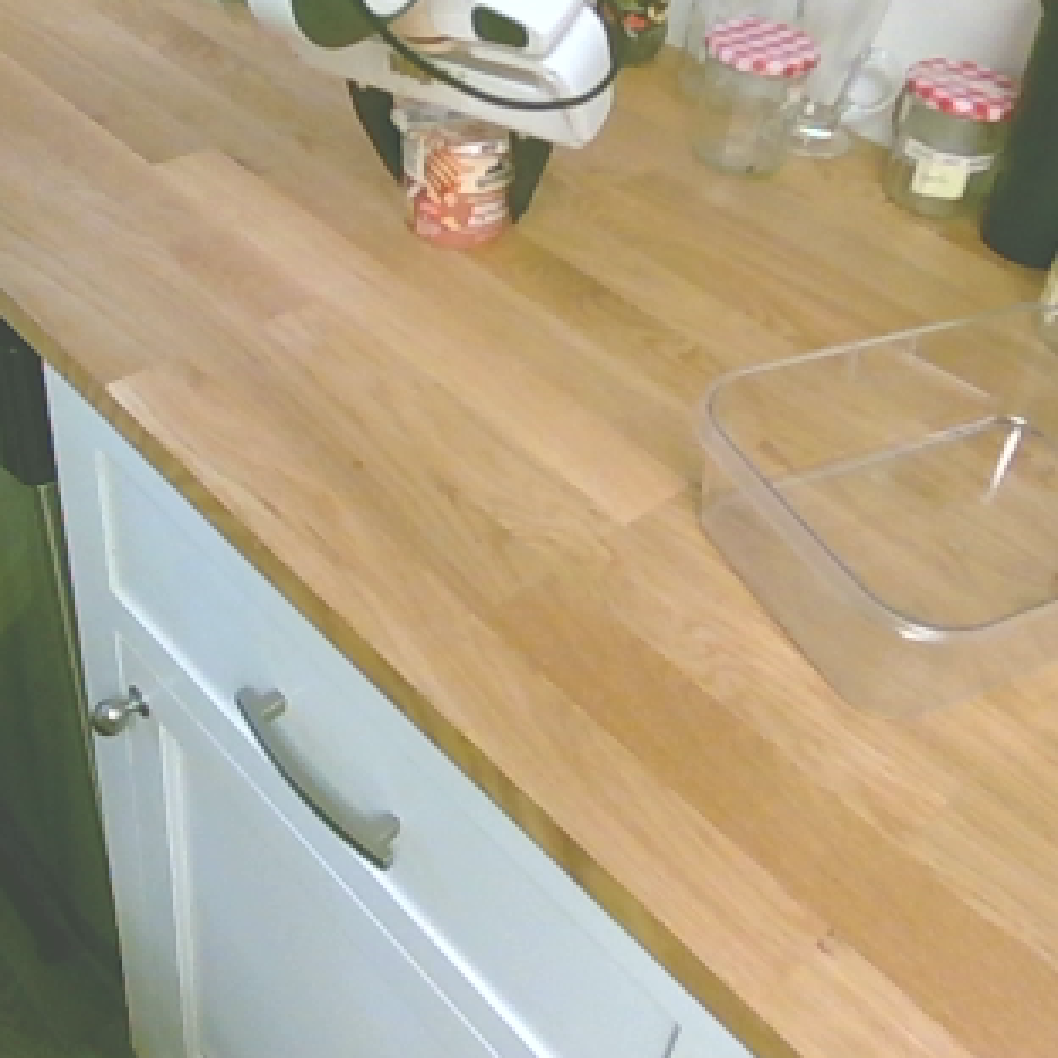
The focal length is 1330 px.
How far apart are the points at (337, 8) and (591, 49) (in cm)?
18.1
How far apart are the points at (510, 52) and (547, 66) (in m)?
0.021
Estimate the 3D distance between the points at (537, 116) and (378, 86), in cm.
11.5
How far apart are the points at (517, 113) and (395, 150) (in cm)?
12.3
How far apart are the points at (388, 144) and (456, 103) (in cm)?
8.9
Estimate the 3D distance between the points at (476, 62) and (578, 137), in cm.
7.0
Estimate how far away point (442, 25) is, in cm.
69.2
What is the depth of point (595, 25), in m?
0.714
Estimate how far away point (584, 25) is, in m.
0.709
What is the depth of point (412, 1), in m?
0.609
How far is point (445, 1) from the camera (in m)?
0.678
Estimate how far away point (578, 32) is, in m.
0.705
